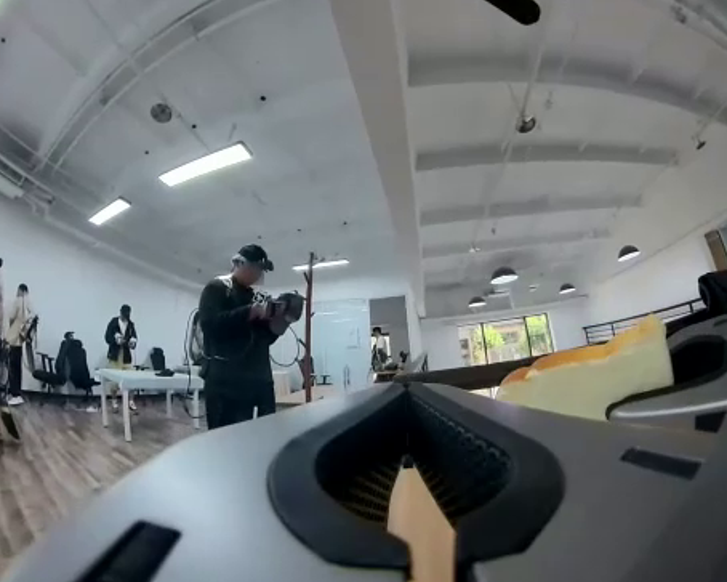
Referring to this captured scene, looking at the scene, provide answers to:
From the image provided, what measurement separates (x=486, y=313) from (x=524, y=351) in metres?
1.431

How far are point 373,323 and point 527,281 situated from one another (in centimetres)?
441.4

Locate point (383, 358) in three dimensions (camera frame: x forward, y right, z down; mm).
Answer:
(4470, 354, 1264)

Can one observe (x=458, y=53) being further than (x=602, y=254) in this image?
No

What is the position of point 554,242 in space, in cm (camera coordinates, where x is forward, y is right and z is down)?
(492.7, 486.2, -118.4)

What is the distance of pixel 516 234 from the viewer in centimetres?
513.4

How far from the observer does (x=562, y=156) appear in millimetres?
2692

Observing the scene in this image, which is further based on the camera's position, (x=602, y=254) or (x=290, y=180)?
(x=602, y=254)

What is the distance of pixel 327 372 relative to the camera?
18.352ft

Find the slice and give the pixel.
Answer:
(590,371)

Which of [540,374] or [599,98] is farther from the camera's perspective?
[599,98]

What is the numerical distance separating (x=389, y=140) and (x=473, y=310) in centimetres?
566.5

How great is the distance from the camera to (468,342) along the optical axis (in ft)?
18.698

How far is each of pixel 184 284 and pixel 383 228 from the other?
5.058 m

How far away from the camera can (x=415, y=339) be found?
5564mm

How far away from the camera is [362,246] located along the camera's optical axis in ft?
19.653

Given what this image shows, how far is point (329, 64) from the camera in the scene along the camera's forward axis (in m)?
1.855

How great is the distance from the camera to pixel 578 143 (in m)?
2.486
